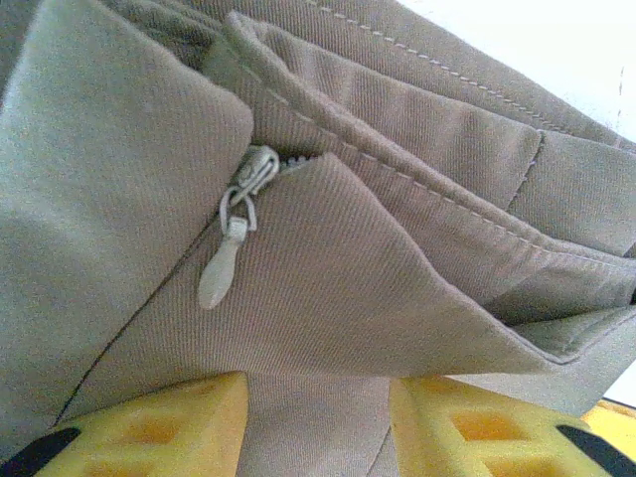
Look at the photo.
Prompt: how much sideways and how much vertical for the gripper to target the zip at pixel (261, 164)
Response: left: 0.9cm and up: 5.6cm

